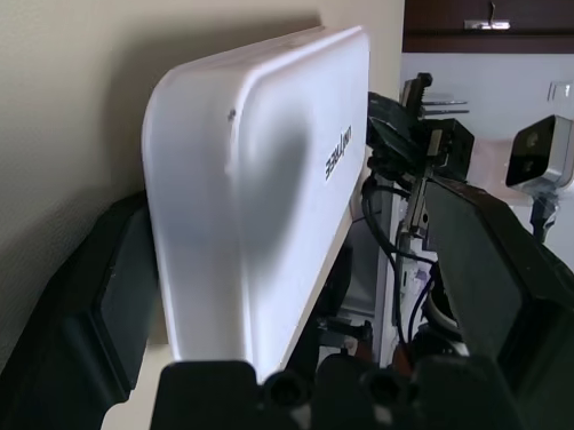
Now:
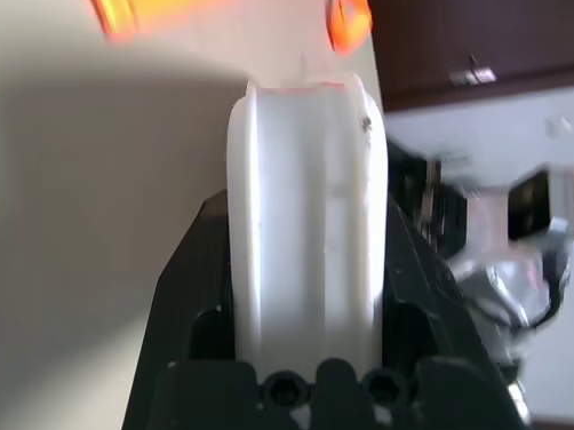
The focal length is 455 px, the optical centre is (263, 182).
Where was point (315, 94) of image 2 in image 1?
moved
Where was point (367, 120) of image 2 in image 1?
moved
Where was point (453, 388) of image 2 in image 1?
on the gripper
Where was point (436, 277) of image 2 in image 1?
on the gripper
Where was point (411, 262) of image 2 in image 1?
on the gripper
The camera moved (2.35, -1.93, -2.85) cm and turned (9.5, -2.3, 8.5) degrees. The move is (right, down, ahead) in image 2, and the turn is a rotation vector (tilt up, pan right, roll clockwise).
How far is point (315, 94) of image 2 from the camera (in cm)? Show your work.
Match in image 1: it moved, so can't triangulate
Depth ≈ 7.9 cm
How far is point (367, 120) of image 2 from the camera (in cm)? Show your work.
Match in image 1: it moved, so can't triangulate
Depth ≈ 7.8 cm
